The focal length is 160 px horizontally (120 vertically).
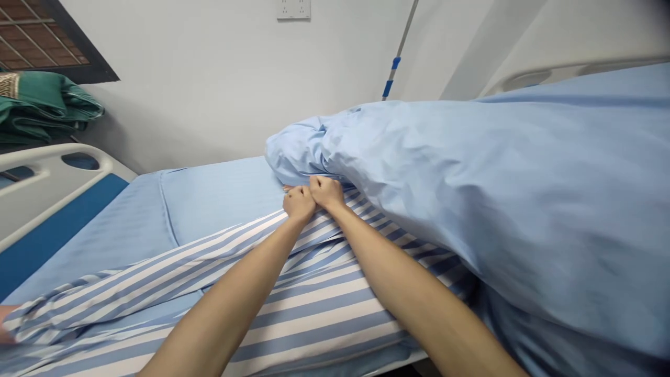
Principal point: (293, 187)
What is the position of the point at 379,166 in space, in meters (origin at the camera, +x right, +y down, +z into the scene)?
(0.131, -0.043, 0.247)

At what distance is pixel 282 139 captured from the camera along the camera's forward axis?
491 millimetres

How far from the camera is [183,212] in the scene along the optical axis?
56.6 cm

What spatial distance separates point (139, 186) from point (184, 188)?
23.6 centimetres

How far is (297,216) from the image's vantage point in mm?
298

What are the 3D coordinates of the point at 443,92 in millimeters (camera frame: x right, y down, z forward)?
(809, -678, 870)

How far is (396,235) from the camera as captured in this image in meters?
0.308

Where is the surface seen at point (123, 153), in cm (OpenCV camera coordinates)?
(-126.1, -33.3, 120.3)

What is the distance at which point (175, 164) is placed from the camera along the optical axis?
1.359 metres

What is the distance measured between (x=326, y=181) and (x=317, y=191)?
35 mm

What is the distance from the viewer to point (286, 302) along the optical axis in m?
0.241

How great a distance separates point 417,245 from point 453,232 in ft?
0.427

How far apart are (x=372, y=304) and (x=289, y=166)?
416 mm

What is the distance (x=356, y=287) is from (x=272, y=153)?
0.467 metres

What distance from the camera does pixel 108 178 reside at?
0.695m

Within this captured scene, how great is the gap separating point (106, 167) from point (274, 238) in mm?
902

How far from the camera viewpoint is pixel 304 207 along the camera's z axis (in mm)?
323

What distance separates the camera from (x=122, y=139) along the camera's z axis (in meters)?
1.135
